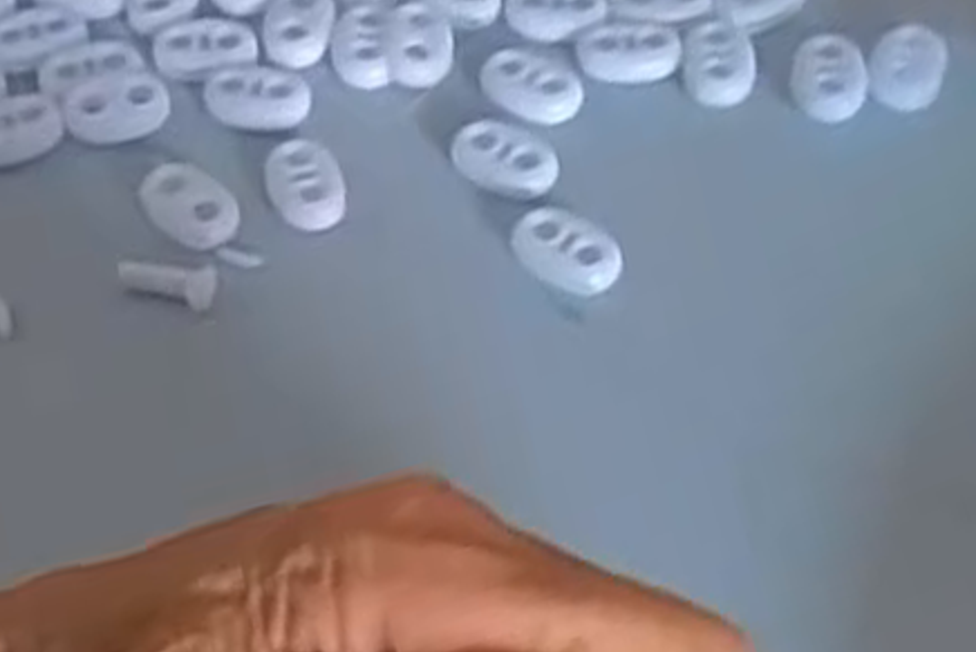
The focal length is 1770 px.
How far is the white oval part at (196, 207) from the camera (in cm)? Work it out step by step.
Opposite edges: (141, 207), (239, 207)
True size: about 2.0 cm
Size in pixels = 239 - 141 = 98 px
Distance = focal length * true size / size in pixels = 1770 * 2.0 / 98 = 36.1 cm
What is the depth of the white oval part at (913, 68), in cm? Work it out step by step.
Opposite edges: (907, 23), (907, 112)
True size: about 1.9 cm
Size in pixels = 112 - 23 = 89 px
Distance = focal length * true size / size in pixels = 1770 * 1.9 / 89 = 37.8 cm
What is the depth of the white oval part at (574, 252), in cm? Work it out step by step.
Opposite edges: (515, 222), (618, 281)
True size: about 2.3 cm
Size in pixels = sqrt((618 - 515)^2 + (281 - 222)^2) = 119 px
Distance = focal length * true size / size in pixels = 1770 * 2.3 / 119 = 34.2 cm
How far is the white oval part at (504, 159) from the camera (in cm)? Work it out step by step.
Opposite edges: (450, 141), (558, 177)
True size: about 2.3 cm
Size in pixels = sqrt((558 - 450)^2 + (177 - 141)^2) = 114 px
Distance = focal length * true size / size in pixels = 1770 * 2.3 / 114 = 35.7 cm
